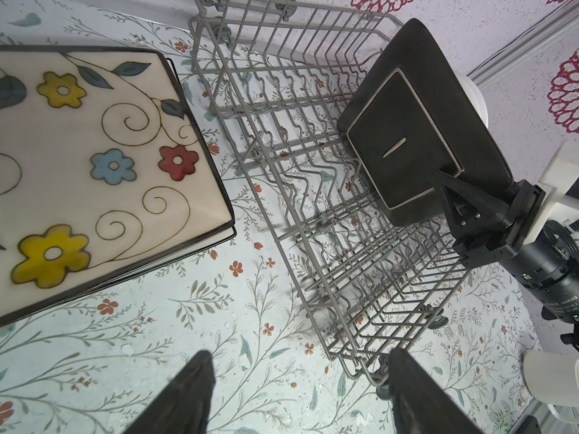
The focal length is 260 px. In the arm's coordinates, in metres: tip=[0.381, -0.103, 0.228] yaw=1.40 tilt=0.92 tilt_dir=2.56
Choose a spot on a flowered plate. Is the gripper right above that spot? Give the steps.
Flowered plate: pixel (90, 193)
Spot straight below the gripper: (202, 334)
Offset right in the image ≈ -0.116 m
Offset up in the image ≈ 0.114 m
Image right, in the arm's axes = (cos(yaw), sin(yaw)) = (cos(1.40), sin(1.40)) = (0.170, 0.985)
Image up, in the arm's axes = (-sin(yaw), cos(yaw)) = (-0.985, 0.170)
Move = offset right * image right + offset up * image up = -0.116 * (0.170, 0.985) + 0.114 * (-0.985, 0.170) = (-0.132, -0.095) m
New position = tip + move = (0.381, -0.103) + (-0.132, -0.095) = (0.249, -0.198) m
Distance to move = sqrt((-0.132)^2 + (-0.095)^2) = 0.163 m
Lined up (within 0.02 m)? 0.163 >= 0.02, so no
